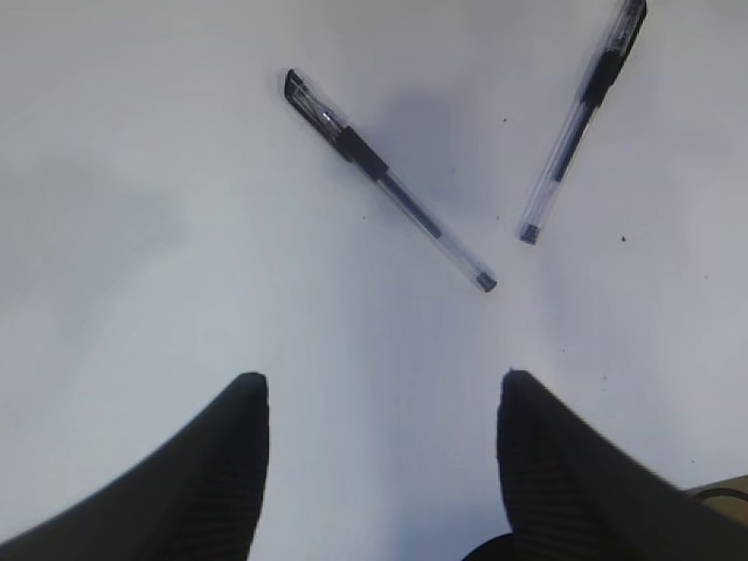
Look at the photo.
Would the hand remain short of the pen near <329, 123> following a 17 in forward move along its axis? nope
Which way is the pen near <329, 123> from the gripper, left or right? left
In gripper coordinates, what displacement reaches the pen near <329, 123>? left: 1.0 in; up: 1.3 in; forward: 7.7 in
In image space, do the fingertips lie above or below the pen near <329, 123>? below
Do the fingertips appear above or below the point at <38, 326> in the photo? below
